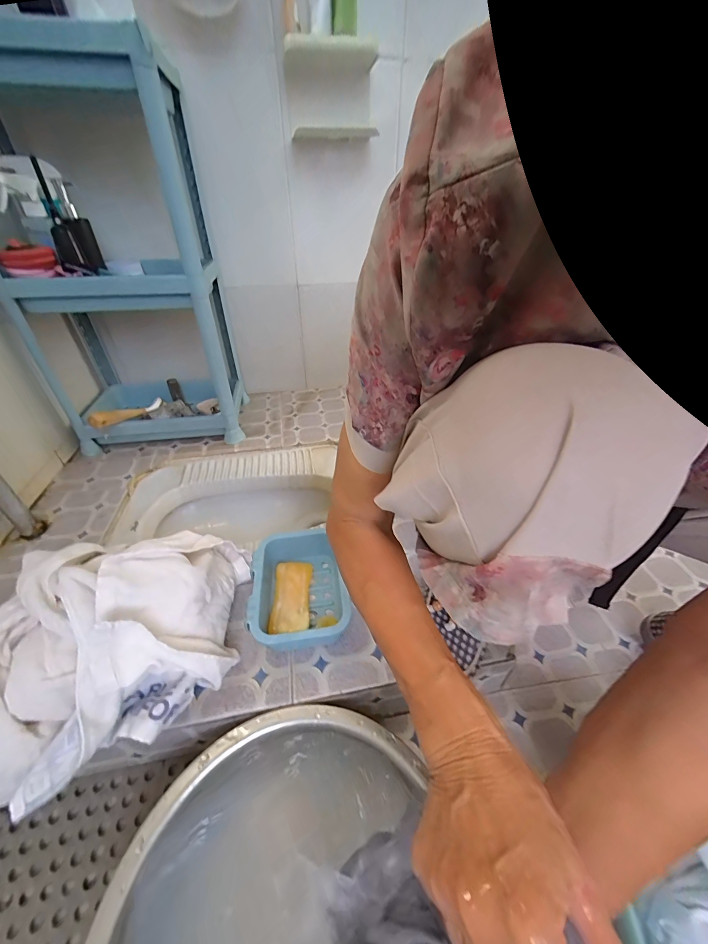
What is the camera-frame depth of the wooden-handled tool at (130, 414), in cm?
80.5
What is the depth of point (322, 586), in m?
0.462
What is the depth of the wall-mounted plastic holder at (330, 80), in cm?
68.7
